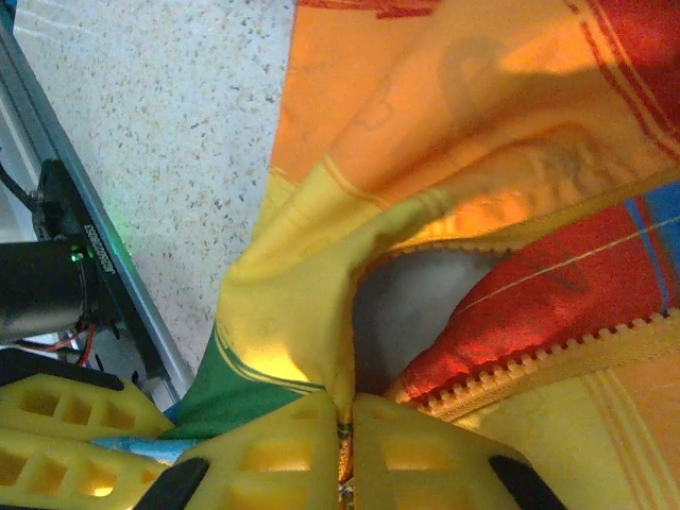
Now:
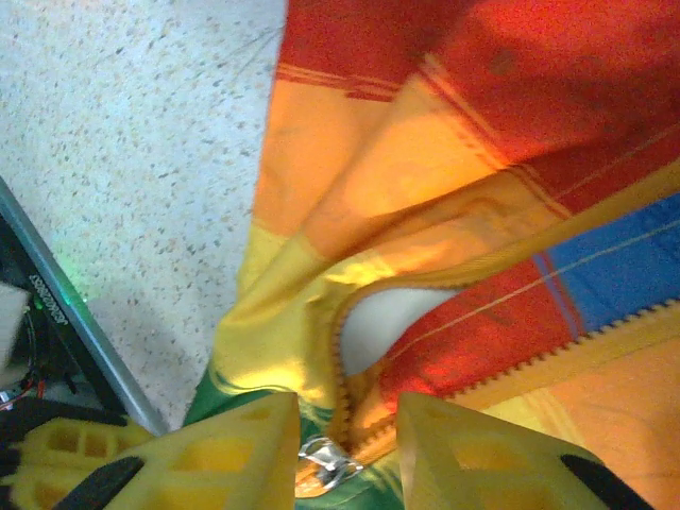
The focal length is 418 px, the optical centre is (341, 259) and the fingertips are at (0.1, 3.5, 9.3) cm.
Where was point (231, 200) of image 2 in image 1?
[255, 151]
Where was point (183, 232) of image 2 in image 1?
[211, 185]
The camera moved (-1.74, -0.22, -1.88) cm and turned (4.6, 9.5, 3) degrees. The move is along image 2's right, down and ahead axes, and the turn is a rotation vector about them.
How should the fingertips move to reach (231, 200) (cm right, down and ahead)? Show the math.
Same point in image 1: (255, 151)
Lens distortion: small
Corrected for the turn = (255, 151) rotated by (-4.6, -9.5, -3) degrees = (177, 188)
Disparity in x = 177 - 231 = -54 px
Pixels from centre = 177 - 341 = -164 px
Depth = (focal length * move right - pixels from centre * move ahead) / disparity = (418 * (-1.74) - (-164) * (-1.88)) / (-54) = (-727.32 - 308.32) / (-54) = -1035.64 / (-54) = 19.2 cm
Right of the camera = (x - centre x) * depth / focal length = (231 - 341) * 19.2 / 418 = -5.1 cm
Down from the camera = (y - centre y) * depth / focal length = (200 - 259) * 19.2 / 418 = -2.7 cm
From the fingertips = (right, down, depth) - fingertips = (-5.1, -2.7, 19.2) - (0.1, 3.5, 9.3) = (-5.2, -6.2, 9.9) cm
Would closing now pinch that exact spot? no
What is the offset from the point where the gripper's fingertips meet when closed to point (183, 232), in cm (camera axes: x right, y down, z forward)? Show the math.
Same point in image 1: (211, 185)
Lens distortion: small
Corrected for the turn = (211, 185) rotated by (-4.6, -9.5, -3) degrees = (129, 224)
Disparity in x = 129 - 183 = -54 px
Pixels from centre = 129 - 341 = -212 px
Depth = (focal length * move right - pixels from centre * move ahead) / disparity = (418 * (-1.74) - (-212) * (-1.88)) / (-54) = (-727.32 - 398.56) / (-54) = -1125.88 / (-54) = 20.8 cm
Right of the camera = (x - centre x) * depth / focal length = (183 - 341) * 20.8 / 418 = -7.9 cm
Down from the camera = (y - centre y) * depth / focal length = (232 - 259) * 20.8 / 418 = -1.3 cm
From the fingertips = (right, down, depth) - fingertips = (-7.9, -1.3, 20.8) - (0.1, 3.5, 9.3) = (-8.0, -4.8, 11.5) cm
Would closing now pinch that exact spot? no
